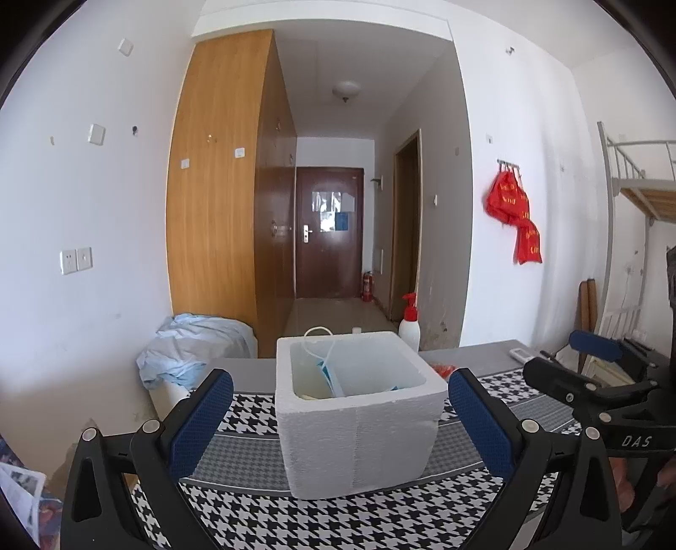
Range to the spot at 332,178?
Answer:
3670 mm.
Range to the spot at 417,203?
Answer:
2391 mm.
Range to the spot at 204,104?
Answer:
1129 mm.
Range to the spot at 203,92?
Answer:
1103 mm.
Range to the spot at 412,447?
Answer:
253 mm.
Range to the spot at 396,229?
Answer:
2822 mm.
